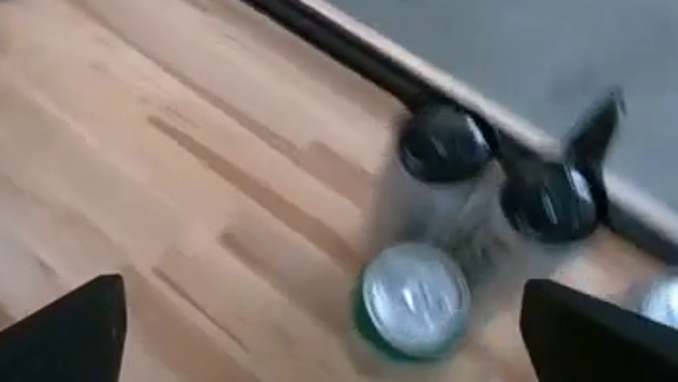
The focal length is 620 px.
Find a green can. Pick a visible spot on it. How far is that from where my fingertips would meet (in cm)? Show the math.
Where the fingertips would meet: at (341, 300), depth ~ 10.9 cm
Green can: at (417, 304), depth ~ 31.1 cm
Ahead = object depth - fingertip depth = 31.1 - 10.9 = 20.2 cm
Right of the fingertips ~ 5.8 cm
Down from the fingertips ~ 3.7 cm
Total distance = sqrt(ahead**2 + right**2 + down**2) = sqrt(20.2**2 + 5.8**2 + 3.7**2) = 21.3 cm
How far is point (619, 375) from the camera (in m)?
0.081
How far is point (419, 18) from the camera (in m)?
1.591
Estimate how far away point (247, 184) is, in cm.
47.9
